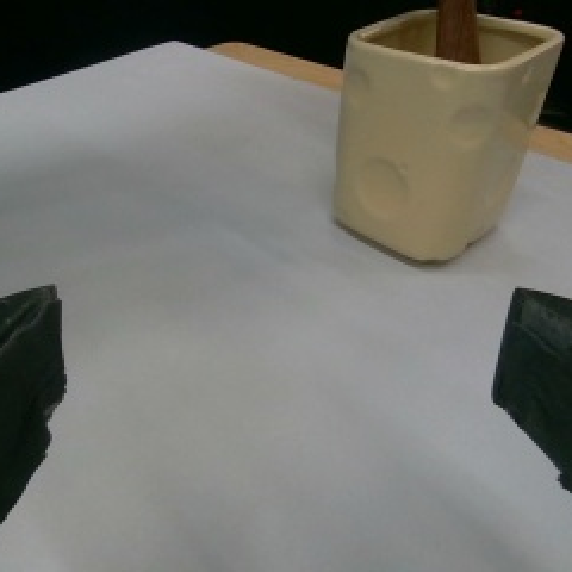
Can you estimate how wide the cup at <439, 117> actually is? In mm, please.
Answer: 93 millimetres wide.
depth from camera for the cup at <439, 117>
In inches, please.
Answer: Estimated at 9.0 inches.
